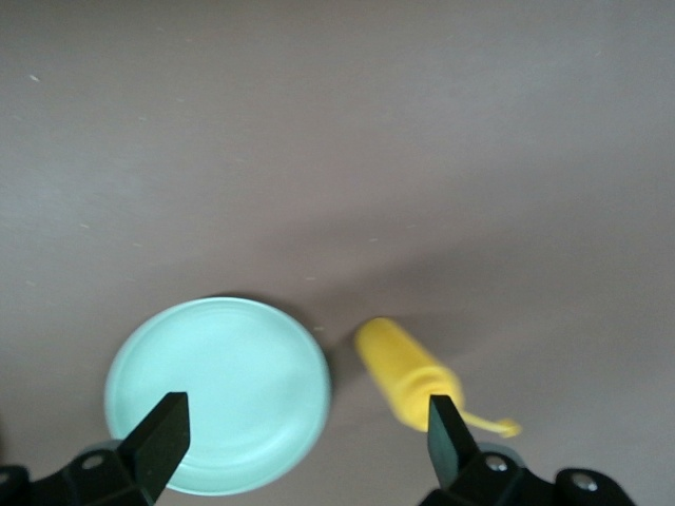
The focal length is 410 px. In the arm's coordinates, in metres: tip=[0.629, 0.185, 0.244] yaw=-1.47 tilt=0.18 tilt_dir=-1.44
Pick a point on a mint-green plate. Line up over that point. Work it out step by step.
Mint-green plate: pixel (249, 368)
Going straight down, the gripper lands at: (282, 288)
Error right in the image ≈ -0.035 m
Error up in the image ≈ -0.079 m
Image right, in the arm's axes = (cos(yaw), sin(yaw)) = (cos(-1.47), sin(-1.47)) = (0.101, -0.995)
Image up, in the arm's axes = (-sin(yaw), cos(yaw)) = (0.995, 0.101)
Move = error right × image right + error up × image up = -0.035 × (0.101, -0.995) + (-0.079) × (0.995, 0.101) = (-0.082, 0.027) m
Target = tip + move = (0.629, 0.185) + (-0.082, 0.027) = (0.547, 0.212) m
Length of the move = √((-0.082)² + 0.027²) = 0.086 m
Lined up before moving (within 0.02 m)? 0.086 ≥ 0.02, so no
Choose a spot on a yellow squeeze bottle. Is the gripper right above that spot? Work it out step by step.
Yellow squeeze bottle: pixel (406, 373)
Going straight down, the gripper lands at: (282, 288)
Error right in the image ≈ 0.082 m
Error up in the image ≈ -0.042 m
Image right, in the arm's axes = (cos(yaw), sin(yaw)) = (cos(-1.47), sin(-1.47)) = (0.101, -0.995)
Image up, in the arm's axes = (-sin(yaw), cos(yaw)) = (0.995, 0.101)
Move = error right × image right + error up × image up = 0.082 × (0.101, -0.995) + (-0.042) × (0.995, 0.101) = (-0.034, -0.086) m
Target = tip + move = (0.629, 0.185) + (-0.034, -0.086) = (0.595, 0.099) m
Length of the move = √((-0.034)² + (-0.086)²) = 0.092 m
Lined up (within 0.02 m)? 0.092 ≥ 0.02, so no
